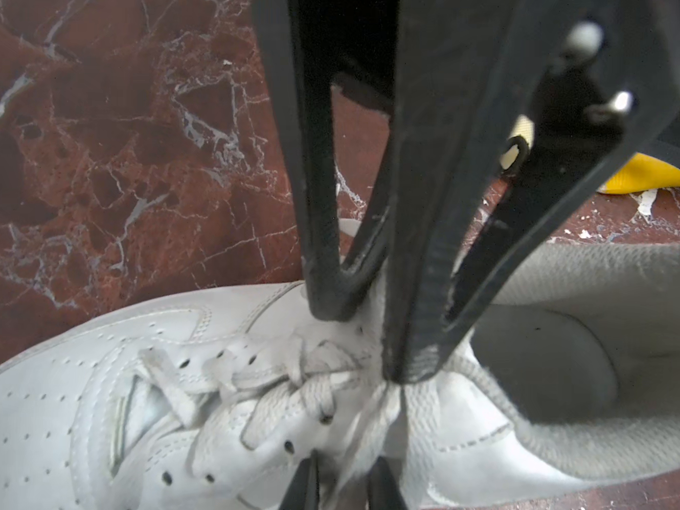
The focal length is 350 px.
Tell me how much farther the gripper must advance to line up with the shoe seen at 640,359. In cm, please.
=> 4.5 centimetres
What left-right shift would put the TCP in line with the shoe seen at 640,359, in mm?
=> 117 millimetres right
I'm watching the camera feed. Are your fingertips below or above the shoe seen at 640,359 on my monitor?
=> below
